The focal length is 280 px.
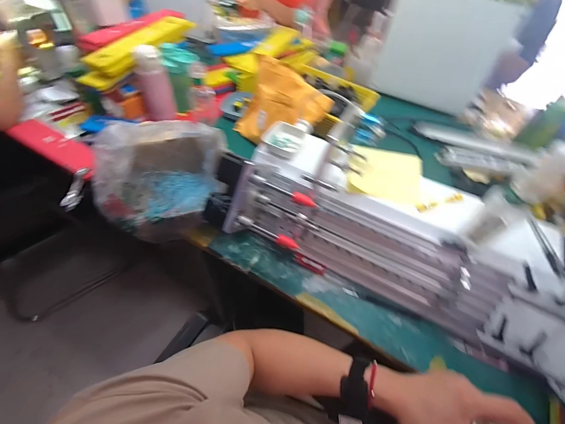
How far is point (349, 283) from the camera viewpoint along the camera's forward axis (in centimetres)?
58.3

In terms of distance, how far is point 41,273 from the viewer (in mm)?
1207

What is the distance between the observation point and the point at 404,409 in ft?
1.15

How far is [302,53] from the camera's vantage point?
3.594 ft

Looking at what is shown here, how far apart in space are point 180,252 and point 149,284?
249 millimetres

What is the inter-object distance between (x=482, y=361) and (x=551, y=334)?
4.88 inches

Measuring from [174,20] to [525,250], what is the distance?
1.13 m

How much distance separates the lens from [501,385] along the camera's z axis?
49.4 cm

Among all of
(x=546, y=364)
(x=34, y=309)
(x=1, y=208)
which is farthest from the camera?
(x=34, y=309)

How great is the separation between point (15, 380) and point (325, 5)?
2318 millimetres

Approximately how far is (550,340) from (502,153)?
0.60 m

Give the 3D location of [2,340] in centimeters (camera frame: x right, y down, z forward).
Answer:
(-110.7, 51.0, 112.6)

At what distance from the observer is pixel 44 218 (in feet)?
3.61

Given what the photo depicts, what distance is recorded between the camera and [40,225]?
43.29 inches

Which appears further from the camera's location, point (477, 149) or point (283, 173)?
point (477, 149)

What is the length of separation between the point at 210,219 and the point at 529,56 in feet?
4.54

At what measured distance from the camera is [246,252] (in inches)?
24.75

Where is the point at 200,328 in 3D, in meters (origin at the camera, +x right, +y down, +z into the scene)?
(-0.181, 0.258, 0.626)

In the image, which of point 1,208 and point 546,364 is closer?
point 546,364

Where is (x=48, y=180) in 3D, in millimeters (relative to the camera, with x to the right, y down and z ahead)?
(-866, -117, 1054)

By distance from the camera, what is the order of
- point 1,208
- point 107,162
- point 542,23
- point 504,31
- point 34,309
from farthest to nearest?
point 34,309 → point 542,23 → point 1,208 → point 504,31 → point 107,162

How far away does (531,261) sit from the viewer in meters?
0.49

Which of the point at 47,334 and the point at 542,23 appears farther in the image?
the point at 47,334
